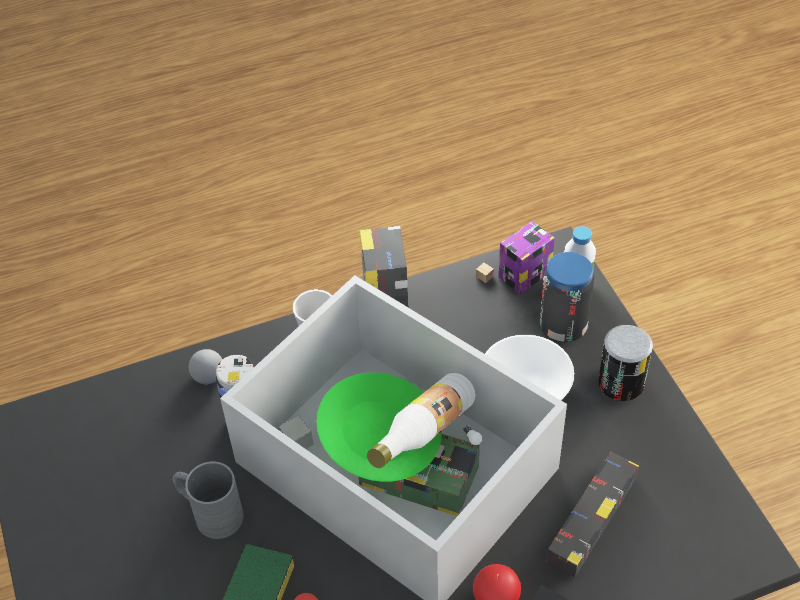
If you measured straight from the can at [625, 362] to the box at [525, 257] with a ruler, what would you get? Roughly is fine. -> 1 foot.
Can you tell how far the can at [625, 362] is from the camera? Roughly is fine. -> 6 feet.
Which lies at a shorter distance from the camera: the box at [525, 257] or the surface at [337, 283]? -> The box at [525, 257].
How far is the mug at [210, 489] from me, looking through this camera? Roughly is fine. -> 6 feet.
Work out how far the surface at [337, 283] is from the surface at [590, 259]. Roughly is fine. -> 4 feet.
